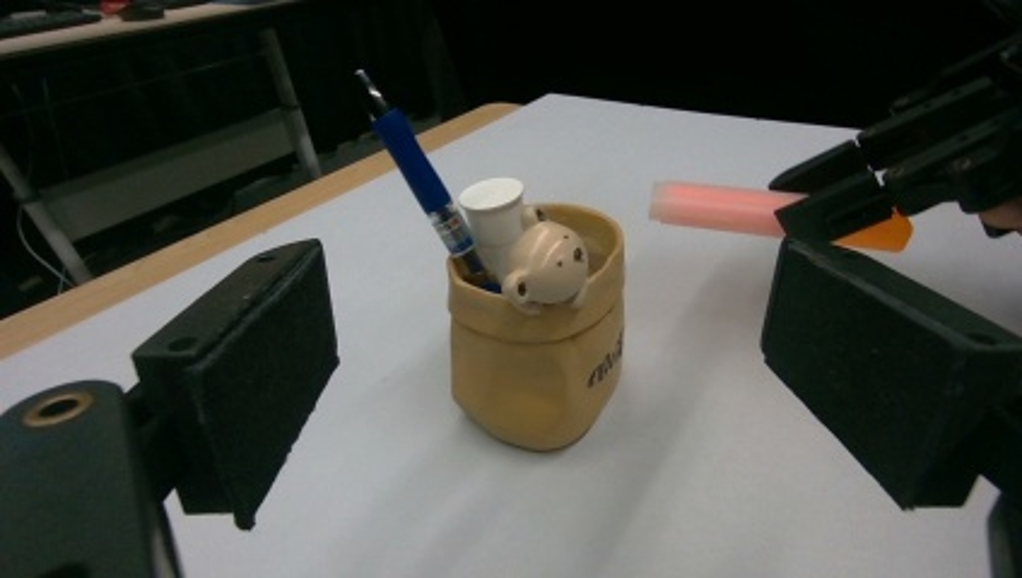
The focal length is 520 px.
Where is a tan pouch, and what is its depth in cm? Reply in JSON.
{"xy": [533, 362], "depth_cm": 19.7}
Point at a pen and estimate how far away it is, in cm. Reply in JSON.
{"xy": [391, 126], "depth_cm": 18.2}
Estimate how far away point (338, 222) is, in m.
0.419
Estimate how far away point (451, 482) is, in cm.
21.6
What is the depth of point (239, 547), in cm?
20.0
